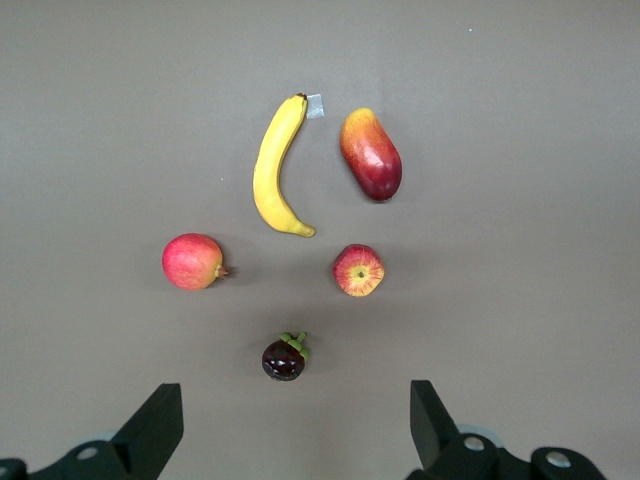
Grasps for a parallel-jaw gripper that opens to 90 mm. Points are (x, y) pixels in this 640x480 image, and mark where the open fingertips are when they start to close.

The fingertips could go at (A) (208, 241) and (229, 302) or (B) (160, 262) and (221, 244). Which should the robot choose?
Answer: B

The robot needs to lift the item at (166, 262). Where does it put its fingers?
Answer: [[174, 233], [213, 287]]

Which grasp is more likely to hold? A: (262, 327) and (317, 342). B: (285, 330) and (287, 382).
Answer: B

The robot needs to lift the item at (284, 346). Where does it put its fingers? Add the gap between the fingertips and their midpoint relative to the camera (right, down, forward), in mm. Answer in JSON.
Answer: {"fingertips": [[257, 350], [312, 362]], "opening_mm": 81, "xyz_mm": [-56, 162, 560]}

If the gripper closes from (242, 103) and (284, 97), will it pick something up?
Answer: No

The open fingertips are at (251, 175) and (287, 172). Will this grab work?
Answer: Yes

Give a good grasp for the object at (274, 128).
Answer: [[249, 172], [290, 170]]

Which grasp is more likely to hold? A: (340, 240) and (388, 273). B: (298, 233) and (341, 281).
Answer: A

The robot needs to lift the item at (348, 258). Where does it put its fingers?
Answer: [[327, 275], [387, 257]]

